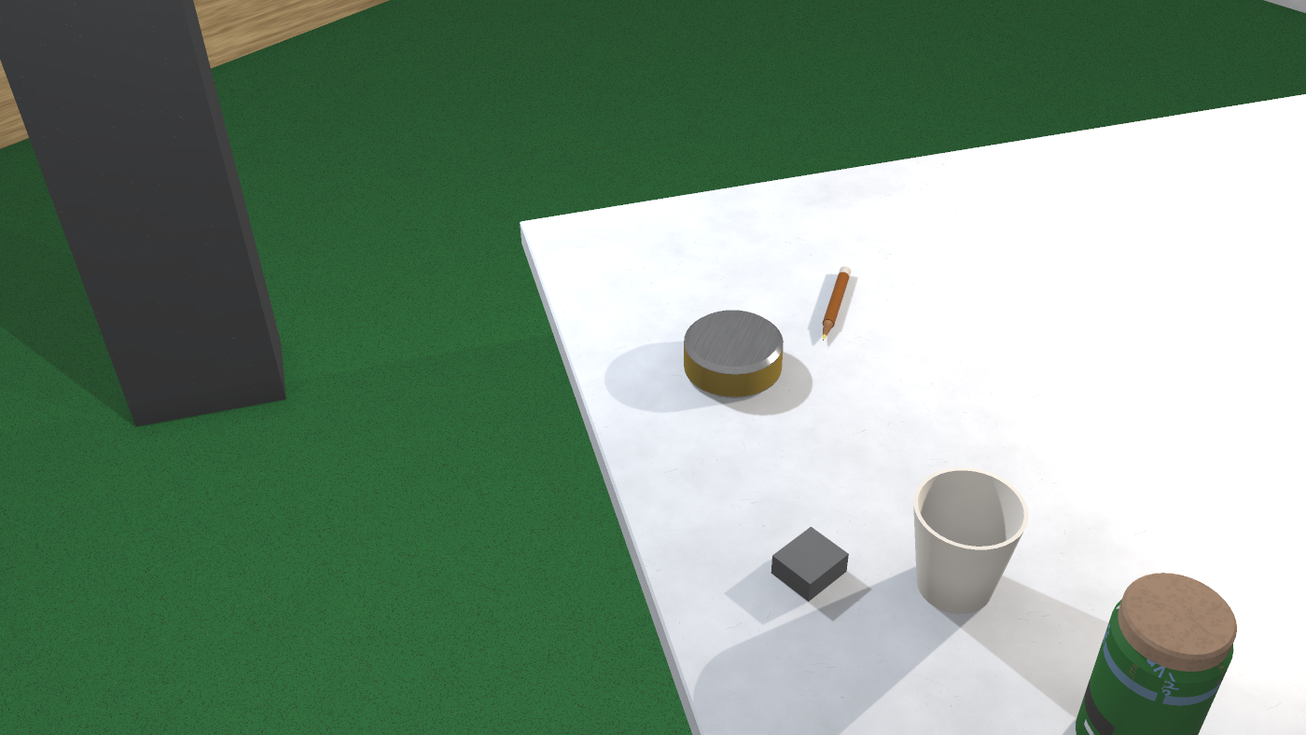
the can near (733, 353) observed depth: 1090 millimeters
the pen near (836, 299) observed depth: 1185 millimeters
the block near (810, 563) observed depth: 933 millimeters
the cup near (968, 521) observed depth: 939 millimeters
